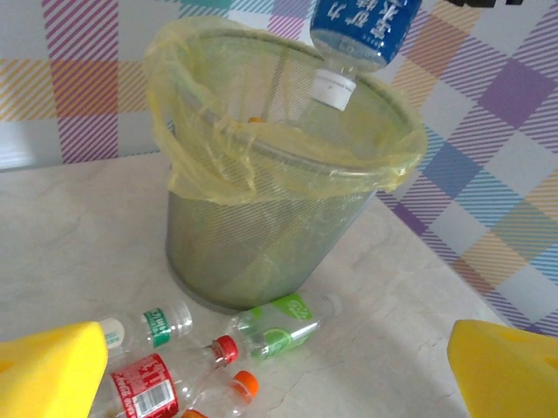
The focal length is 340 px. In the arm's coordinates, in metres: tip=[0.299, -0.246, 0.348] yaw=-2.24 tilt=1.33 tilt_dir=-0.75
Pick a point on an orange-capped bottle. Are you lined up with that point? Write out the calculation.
Orange-capped bottle: pixel (246, 381)
Where the gripper would land if lowered vertically: below the image
Gap right in the image ≈ 0.064 m
Gap up in the image ≈ 0.112 m
Image right, in the arm's axes = (cos(yaw), sin(yaw)) = (cos(-2.24), sin(-2.24)) = (-0.620, -0.784)
Image up, in the arm's axes = (-sin(yaw), cos(yaw)) = (0.784, -0.620)
Move = gap right × image right + gap up × image up = 0.064 × (-0.620, -0.784) + 0.112 × (0.784, -0.620) = (0.048, -0.120) m
New position = tip + move = (0.299, -0.246) + (0.048, -0.120) = (0.347, -0.366) m
Distance to move = √(0.048² + (-0.120)²) = 0.129 m
Lined up (within 0.02 m)? 0.129 ≥ 0.02, so no
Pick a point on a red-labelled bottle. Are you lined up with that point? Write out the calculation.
Red-labelled bottle: pixel (144, 387)
Where the gripper would land if lowered vertically: below the image
Gap right in the image ≈ -0.038 m
Gap up in the image ≈ 0.082 m
Image right, in the arm's axes = (cos(yaw), sin(yaw)) = (cos(-2.24), sin(-2.24)) = (-0.620, -0.784)
Image up, in the arm's axes = (-sin(yaw), cos(yaw)) = (0.784, -0.620)
Move = gap right × image right + gap up × image up = -0.038 × (-0.620, -0.784) + 0.082 × (0.784, -0.620) = (0.088, -0.021) m
New position = tip + move = (0.299, -0.246) + (0.088, -0.021) = (0.387, -0.267) m
Distance to move = √(0.088² + (-0.021)²) = 0.090 m
Lined up (within 0.02 m)? 0.090 ≥ 0.02, so no
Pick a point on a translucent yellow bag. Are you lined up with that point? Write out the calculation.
Translucent yellow bag: pixel (219, 166)
Where the gripper would land if lowered vertically: below the image
Gap right in the image ≈ -0.021 m
Gap up in the image ≈ 0.183 m
Image right, in the arm's axes = (cos(yaw), sin(yaw)) = (cos(-2.24), sin(-2.24)) = (-0.620, -0.784)
Image up, in the arm's axes = (-sin(yaw), cos(yaw)) = (0.784, -0.620)
Move = gap right × image right + gap up × image up = -0.021 × (-0.620, -0.784) + 0.183 × (0.784, -0.620) = (0.156, -0.097) m
New position = tip + move = (0.299, -0.246) + (0.156, -0.097) = (0.455, -0.343) m
Distance to move = √(0.156² + (-0.097)²) = 0.184 m
Lined up (within 0.02 m)? 0.184 ≥ 0.02, so no
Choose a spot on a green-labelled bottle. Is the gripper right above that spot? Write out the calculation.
Green-labelled bottle: pixel (279, 323)
Where the gripper would land if lowered vertically: below the image
Gap right in the image ≈ 0.092 m
Gap up in the image ≈ 0.170 m
Image right, in the arm's axes = (cos(yaw), sin(yaw)) = (cos(-2.24), sin(-2.24)) = (-0.620, -0.784)
Image up, in the arm's axes = (-sin(yaw), cos(yaw)) = (0.784, -0.620)
Move = gap right × image right + gap up × image up = 0.092 × (-0.620, -0.784) + 0.170 × (0.784, -0.620) = (0.076, -0.178) m
New position = tip + move = (0.299, -0.246) + (0.076, -0.178) = (0.375, -0.424) m
Distance to move = √(0.076² + (-0.178)²) = 0.194 m
Lined up (within 0.02 m)? 0.194 ≥ 0.02, so no
